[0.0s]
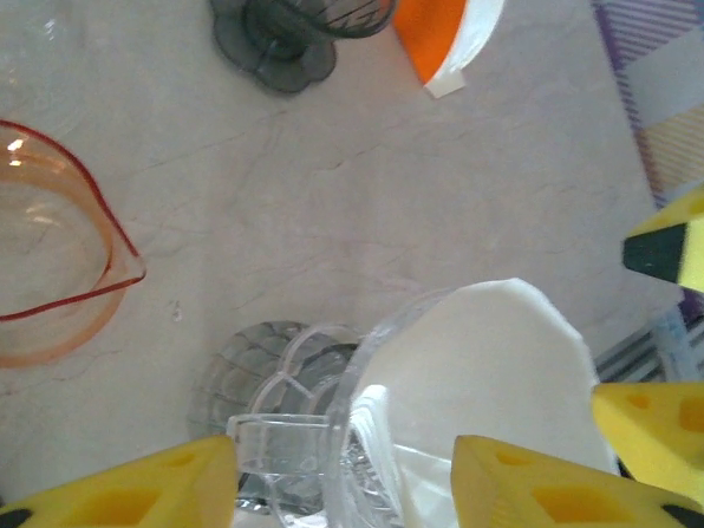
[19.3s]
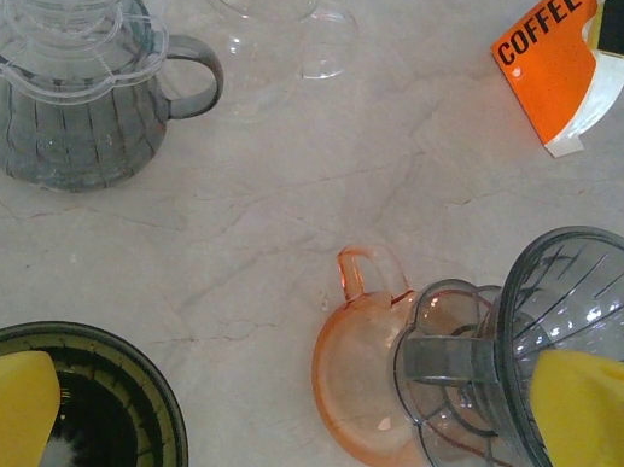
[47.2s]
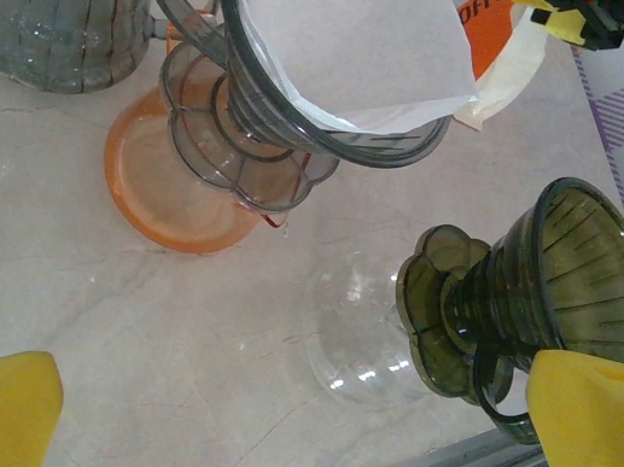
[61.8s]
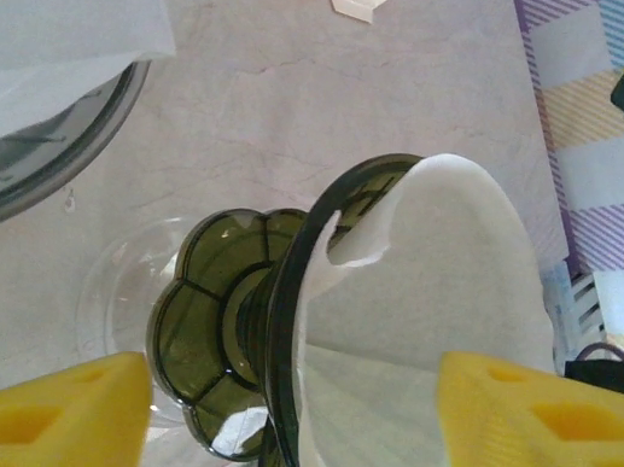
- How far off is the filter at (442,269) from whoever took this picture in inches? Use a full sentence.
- Looking through the camera, the filter at (442,269) is about 6.0 inches away.
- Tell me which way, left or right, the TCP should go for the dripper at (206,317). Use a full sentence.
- To center on the dripper at (206,317), the arm must translate left.
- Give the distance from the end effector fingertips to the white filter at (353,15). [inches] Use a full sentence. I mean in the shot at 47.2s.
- The distance separating the white filter at (353,15) from the fingertips is 6.4 inches.
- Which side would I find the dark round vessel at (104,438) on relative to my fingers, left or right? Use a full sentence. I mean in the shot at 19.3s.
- To line up with the dark round vessel at (104,438), the gripper must shift left.
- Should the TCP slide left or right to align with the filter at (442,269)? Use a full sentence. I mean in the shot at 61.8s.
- Horizontally, the filter at (442,269) is offset from the gripper to the right.
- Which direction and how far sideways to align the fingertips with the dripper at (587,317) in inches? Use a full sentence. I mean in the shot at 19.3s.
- The lateral move that lines the hand up with the dripper at (587,317) is 5.0 inches right.
